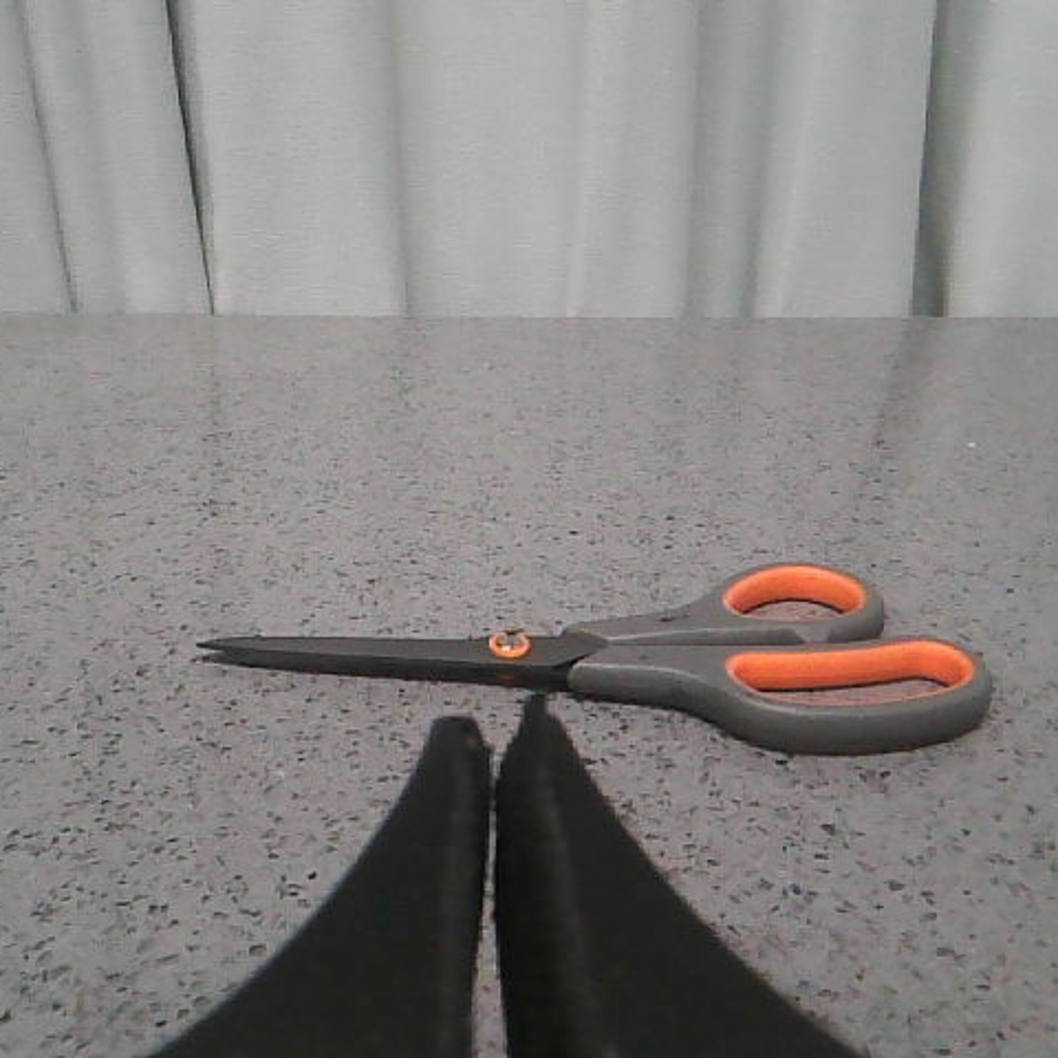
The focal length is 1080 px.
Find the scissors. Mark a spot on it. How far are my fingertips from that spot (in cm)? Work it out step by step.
Where the fingertips would meet: at (493, 794), depth: about 11.6 cm
Scissors: at (724, 662), depth: about 27.3 cm
Forward = object depth - fingertip depth = 27.3 - 11.6 = 15.7 cm
Right of the fingertips: about 5.7 cm
Down from the fingertips: about 1.1 cm
Straight-line distance = sqrt(forward^2 + right^2 + down^2) = sqrt(15.7^2 + 5.7^2 + 1.1^2) = 16.7 cm
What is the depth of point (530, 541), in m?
0.35
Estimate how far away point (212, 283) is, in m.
0.59
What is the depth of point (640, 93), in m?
0.56
